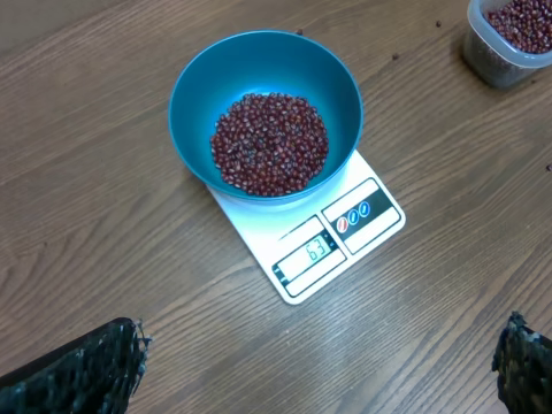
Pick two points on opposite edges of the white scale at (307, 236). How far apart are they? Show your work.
Real size ≈ 15.1 cm
Edges: (250, 249), (371, 169)
Apparent size = √((371 - 250)² + (249 - 169)²) = 145 px
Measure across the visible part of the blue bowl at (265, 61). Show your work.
Real size ≈ 16.6 cm
Edges: (169, 110), (362, 120)
Apparent size = √((362 - 169)² + (120 - 110)²) = 193 px
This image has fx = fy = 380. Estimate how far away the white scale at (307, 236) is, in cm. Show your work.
Distance from the camera = focal length × real size / apparent size = 380 × 15.1 / 145 = 39.6 cm
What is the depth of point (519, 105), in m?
0.47
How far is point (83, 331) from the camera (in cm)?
35.1
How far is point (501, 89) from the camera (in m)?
0.47
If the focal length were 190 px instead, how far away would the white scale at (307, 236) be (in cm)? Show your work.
Distance from the camera = focal length × real size / apparent size = 190 × 15.1 / 145 = 19.8 cm
